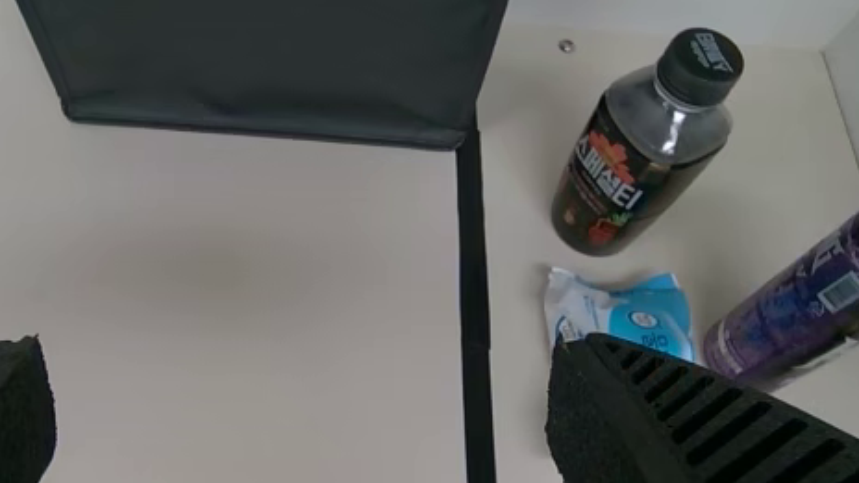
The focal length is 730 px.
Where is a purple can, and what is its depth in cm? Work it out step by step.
Position in the image: (804, 317)
Edges: (806, 252), (854, 344)
Span in the image = sqrt((854 - 806)**2 + (344 - 252)**2) = 104 px
Physical span ~ 5.5 cm
Distance from the camera = focal length * physical span / span in the image = 730 * 5.5 / 104 = 38.6 cm
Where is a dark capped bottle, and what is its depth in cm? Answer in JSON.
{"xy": [621, 173], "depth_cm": 42.6}
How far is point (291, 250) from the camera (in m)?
0.490
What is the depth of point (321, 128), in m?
0.520
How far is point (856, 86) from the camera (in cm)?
57.3
